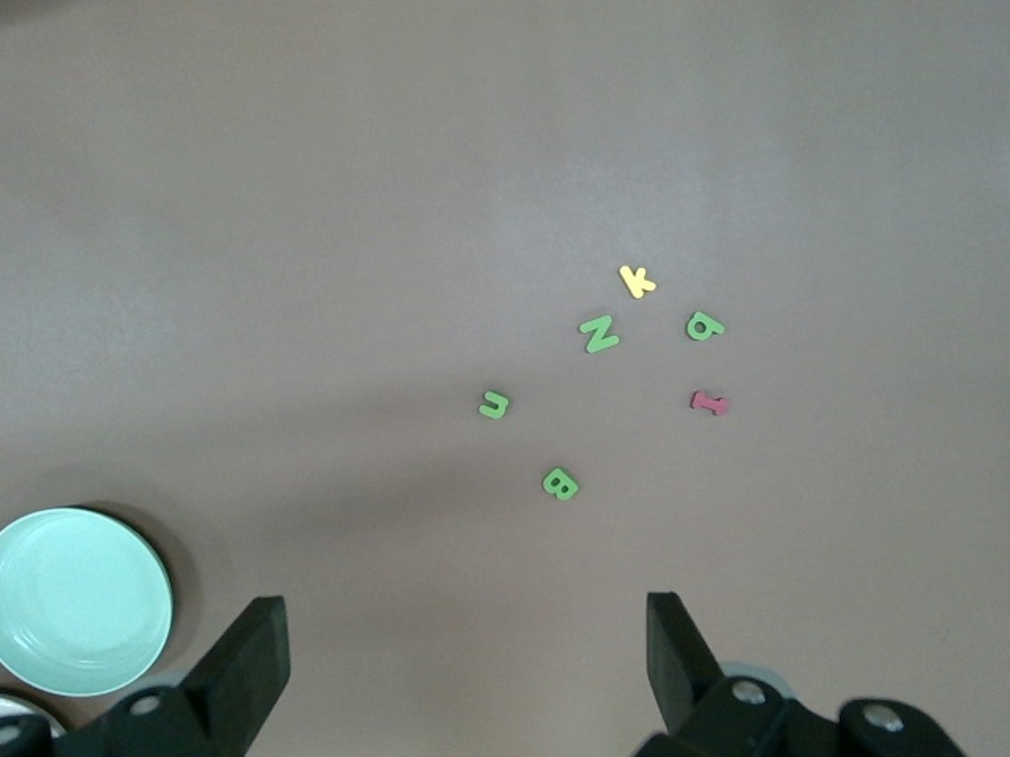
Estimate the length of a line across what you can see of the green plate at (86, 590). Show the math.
Physical size ~ 19.6 cm
Opposite edges: (86, 510), (86, 694)
Apparent size = 694 - 510 = 184 px
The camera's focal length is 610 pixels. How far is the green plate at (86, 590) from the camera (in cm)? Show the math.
Distance from the camera = focal length * physical size / apparent size = 610 * 19.6 / 184 = 65.0 cm
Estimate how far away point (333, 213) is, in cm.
58.3
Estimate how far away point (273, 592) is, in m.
0.631
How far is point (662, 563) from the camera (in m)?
0.619
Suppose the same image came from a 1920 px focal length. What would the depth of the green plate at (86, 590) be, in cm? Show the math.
Distance from the camera = focal length * physical size / apparent size = 1920 * 19.6 / 184 = 204.5 cm
